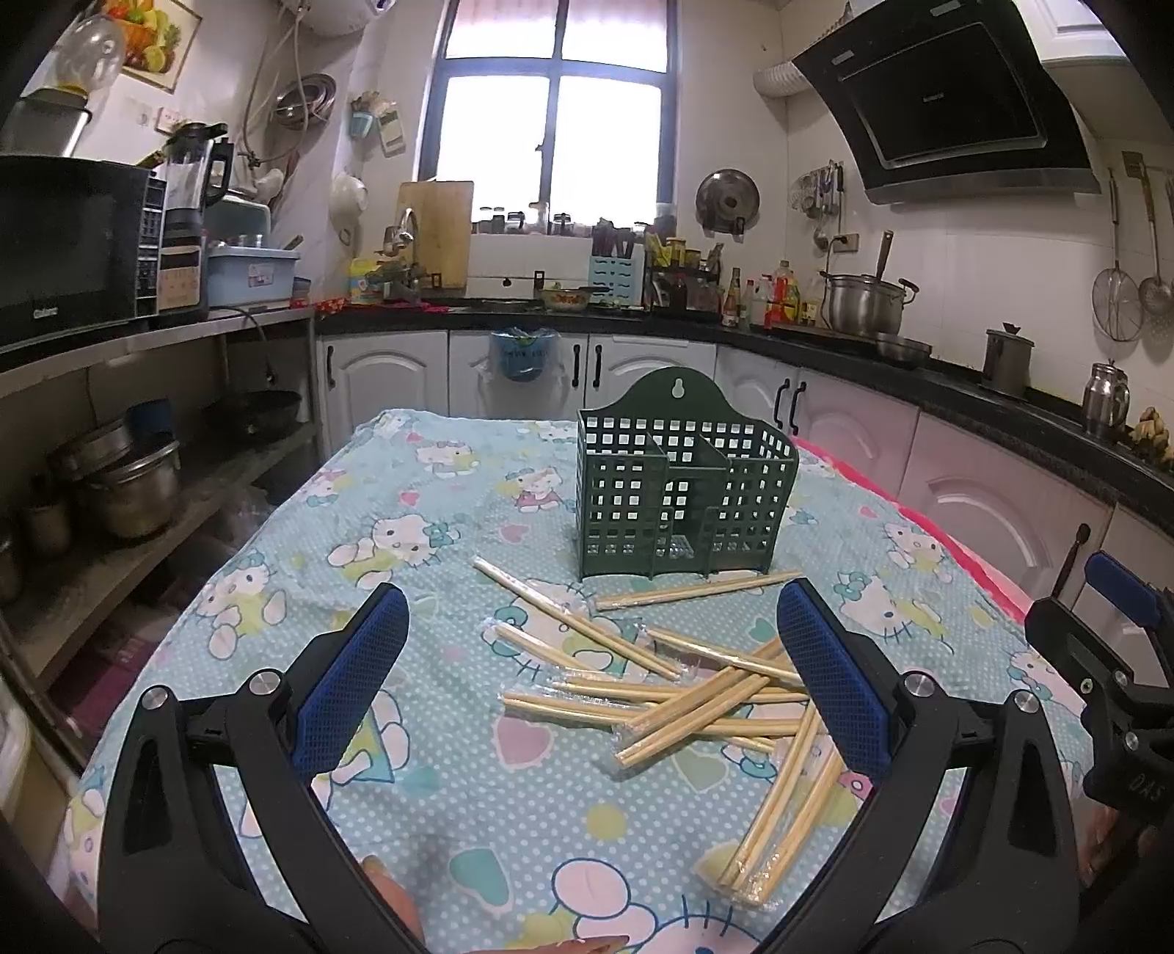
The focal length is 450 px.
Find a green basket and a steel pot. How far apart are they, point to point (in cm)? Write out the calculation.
Green basket: pixel (687, 485), depth ≈ 35.4 cm
Steel pot: pixel (866, 306), depth ≈ 95.7 cm
Offset in the image plane ≈ 77.8 cm
Depth offset = 95.7 - 35.4 = 60.3 cm
Total distance = √(offset in the image plane² + depth offset²) = √(77.8² + 60.3²) = 98.4 cm
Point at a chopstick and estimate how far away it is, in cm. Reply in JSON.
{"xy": [540, 601], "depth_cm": 31.8}
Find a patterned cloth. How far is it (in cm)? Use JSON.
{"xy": [511, 829], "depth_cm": 15.2}
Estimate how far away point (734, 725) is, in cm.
20.8
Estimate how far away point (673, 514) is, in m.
0.343
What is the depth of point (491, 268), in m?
1.673
